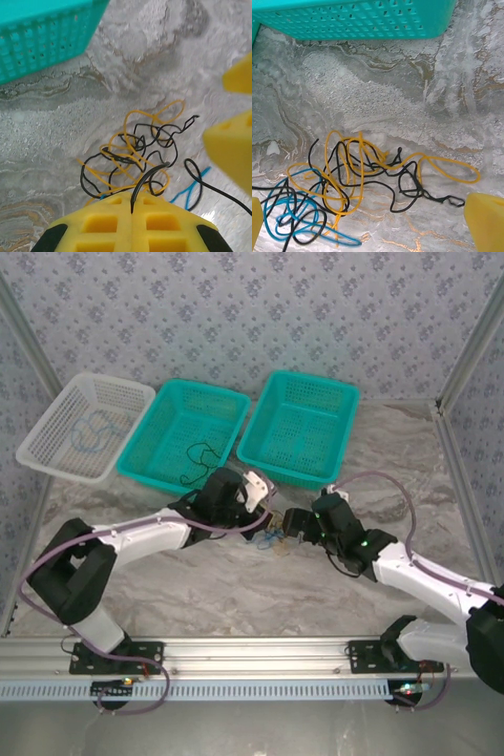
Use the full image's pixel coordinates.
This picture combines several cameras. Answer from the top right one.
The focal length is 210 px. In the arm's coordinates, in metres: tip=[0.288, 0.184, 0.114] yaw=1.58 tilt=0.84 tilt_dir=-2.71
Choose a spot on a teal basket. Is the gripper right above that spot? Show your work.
Teal basket: at (349, 21)
Spot straight below the gripper: (410, 197)
Offset right in the picture ≈ -0.029 m
Offset up in the picture ≈ 0.153 m
Picture right, in the arm's axes = (cos(yaw), sin(yaw)) = (cos(1.58), sin(1.58)) = (-0.009, 1.000)
Picture up, in the arm's axes = (-sin(yaw), cos(yaw)) = (-1.000, -0.009)
Move = offset right * picture right + offset up * picture up = -0.029 * (-0.009, 1.000) + 0.153 * (-1.000, -0.009) = (-0.153, -0.030) m
Goal = tip + move = (0.288, 0.184) + (-0.153, -0.030) = (0.135, 0.154) m
Length of the move = sqrt((-0.153)^2 + (-0.030)^2) = 0.156 m
Lined up (within 0.02 m)? 0.156 >= 0.02, so no
